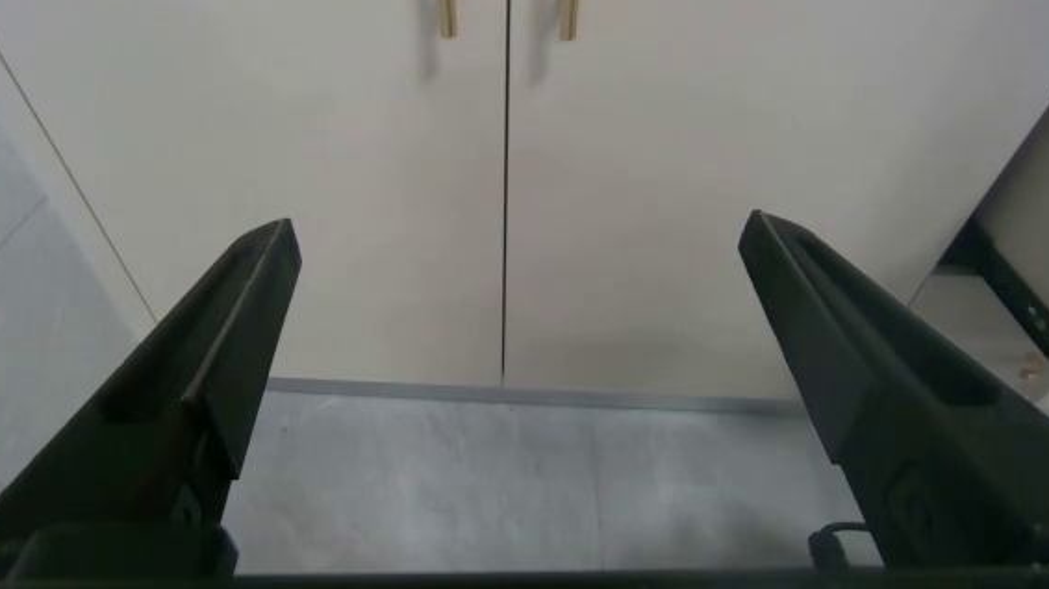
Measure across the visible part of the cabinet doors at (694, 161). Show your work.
True size ≈ 38.7 cm
Edge pixels: (510, 161), (1007, 161)
Size in pixels = 1007 − 510 = 497 px
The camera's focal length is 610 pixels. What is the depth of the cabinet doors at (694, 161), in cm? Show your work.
Depth = focal length × true size / size in pixels = 610 × 38.7 / 497 = 47.5 cm
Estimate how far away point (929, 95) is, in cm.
43.5
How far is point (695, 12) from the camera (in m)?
0.398
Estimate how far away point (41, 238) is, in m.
0.524
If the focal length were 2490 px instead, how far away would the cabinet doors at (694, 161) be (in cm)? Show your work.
Depth = focal length × true size / size in pixels = 2490 × 38.7 / 497 = 193.9 cm
